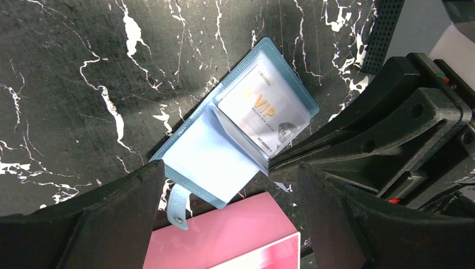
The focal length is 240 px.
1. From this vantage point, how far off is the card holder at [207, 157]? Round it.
Roughly 0.24 m
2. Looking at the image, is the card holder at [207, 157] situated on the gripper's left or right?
Left
